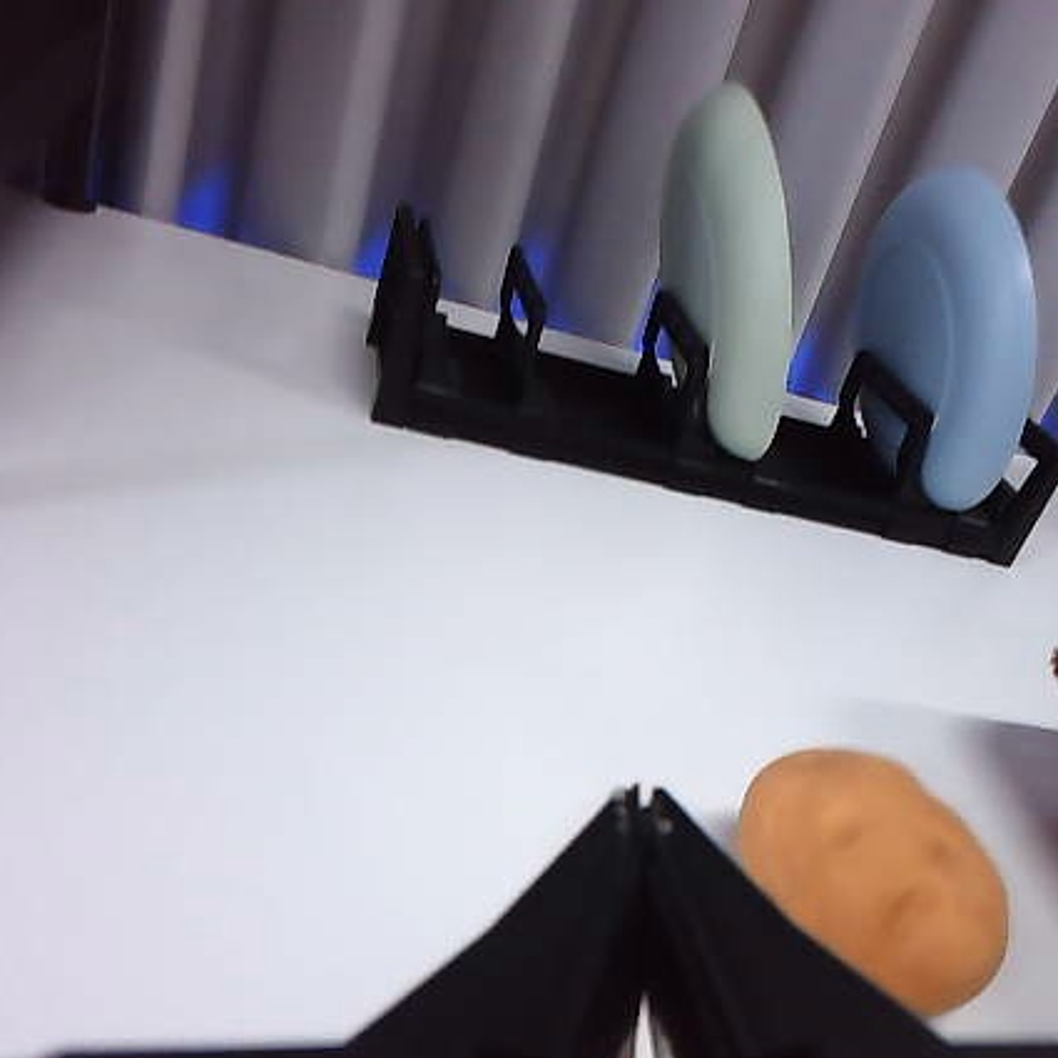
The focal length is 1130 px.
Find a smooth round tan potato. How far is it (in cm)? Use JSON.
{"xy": [867, 860], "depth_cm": 31.5}
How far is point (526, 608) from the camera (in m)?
0.473
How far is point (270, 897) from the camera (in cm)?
30.7
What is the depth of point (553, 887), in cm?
10.3
